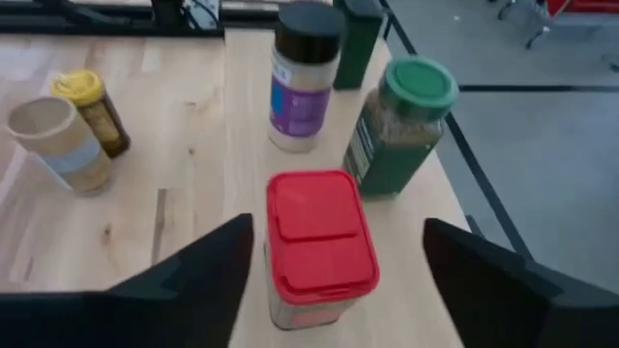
What advance is still needed to bring the fingertips level with the green-lidded jar at (x=398, y=129), in metres?
Answer:
0.089 m
How far forward is the lid at (x=312, y=22), measured from the fingertips along where the gripper points, in metres?
Answer:
0.117 m
am I lined up on the green-lidded jar at (x=398, y=129) to within 0.02 m
Answer:
Nope
